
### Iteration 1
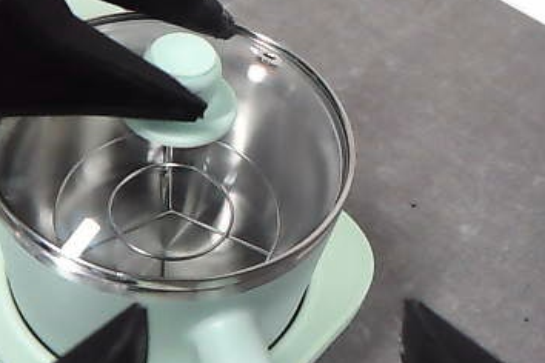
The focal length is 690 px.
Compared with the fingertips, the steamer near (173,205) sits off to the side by 5.0 centimetres to the left.

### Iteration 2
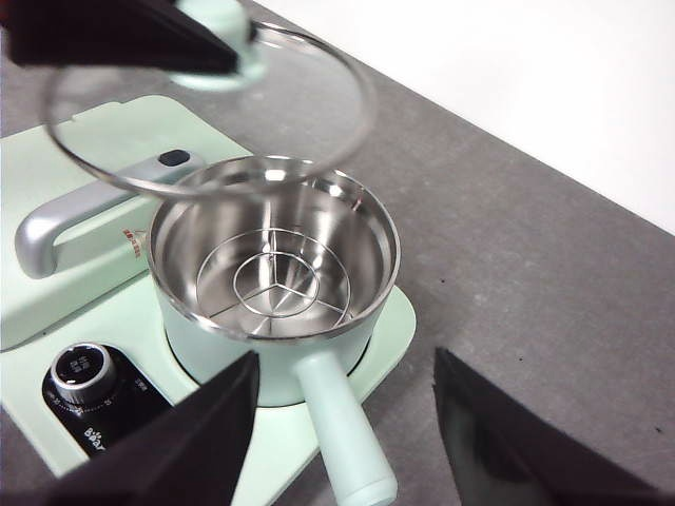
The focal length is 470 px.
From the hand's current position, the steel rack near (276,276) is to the left.

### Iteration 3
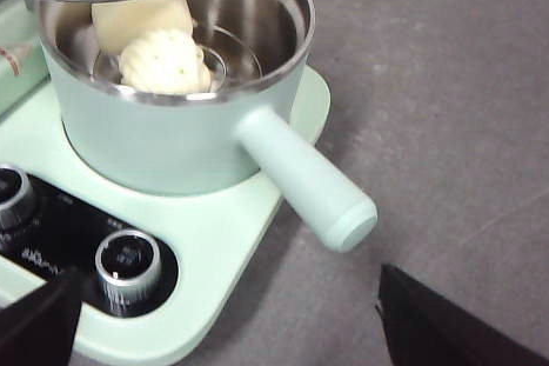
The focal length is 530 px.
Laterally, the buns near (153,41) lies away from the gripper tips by 4.5 centimetres to the left.
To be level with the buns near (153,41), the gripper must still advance 20.9 centimetres.

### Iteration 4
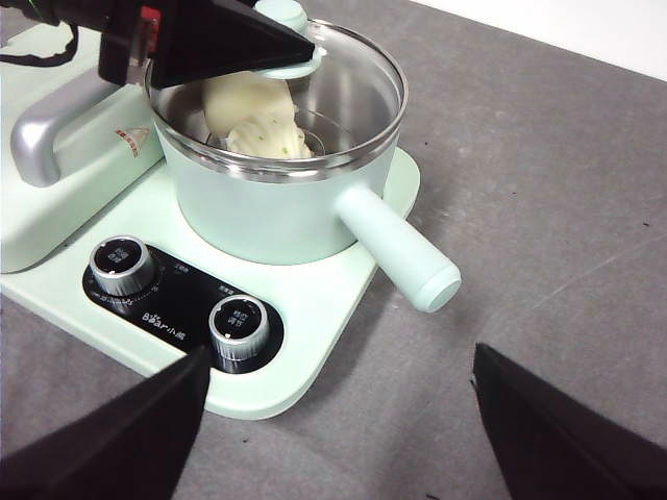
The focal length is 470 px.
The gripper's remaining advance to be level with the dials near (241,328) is 12.6 centimetres.
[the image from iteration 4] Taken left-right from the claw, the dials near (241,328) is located 5.7 centimetres to the left.
